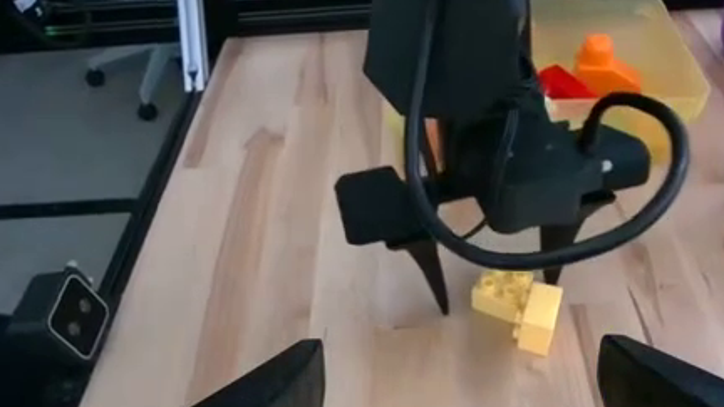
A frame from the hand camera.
(1) If I nudge the orange block @ (605, 74) horizontally to decrease its separation from the gripper, does it move left or right?
Solution: left
(2) Does the pale yellow block @ (501, 288) come before or after the image centre in a right-to-left scan?
Solution: before
(3) With the camera's rightward direction counted as positive, is the sideways correction the gripper needs to line up with the pale yellow block @ (501, 288) negative or positive?
Solution: positive
